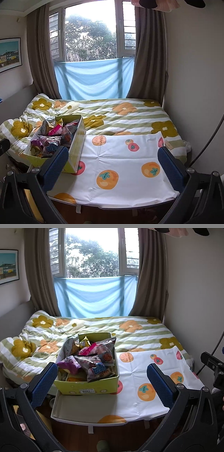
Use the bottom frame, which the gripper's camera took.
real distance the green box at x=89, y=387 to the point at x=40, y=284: 1.689 metres
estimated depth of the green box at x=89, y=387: 0.373 metres
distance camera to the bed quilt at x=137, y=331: 1.336 metres
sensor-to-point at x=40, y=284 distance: 1.209 metres
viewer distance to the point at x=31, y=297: 1.252 metres
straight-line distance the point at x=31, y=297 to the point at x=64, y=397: 1.690 metres
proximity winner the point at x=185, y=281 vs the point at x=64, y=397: the point at x=64, y=397
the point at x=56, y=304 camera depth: 1.466 metres
